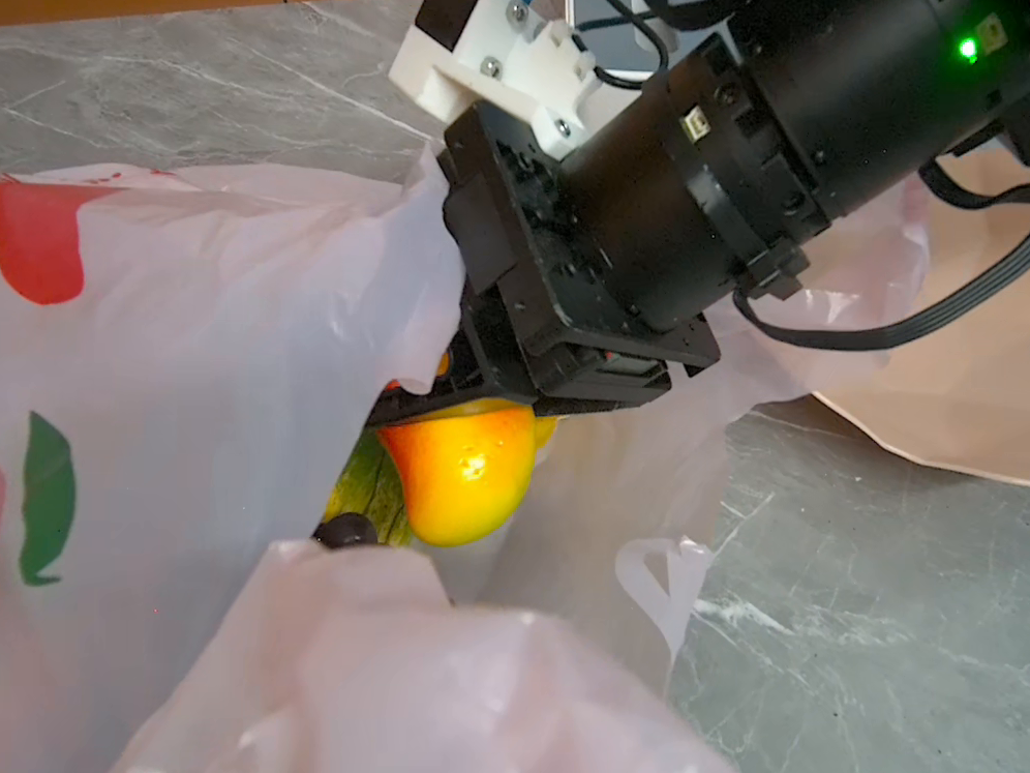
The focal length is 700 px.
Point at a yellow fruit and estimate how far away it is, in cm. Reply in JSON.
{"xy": [465, 459], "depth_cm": 21.0}
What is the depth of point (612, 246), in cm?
17.2
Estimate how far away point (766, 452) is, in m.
0.354
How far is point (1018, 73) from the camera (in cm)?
13.6
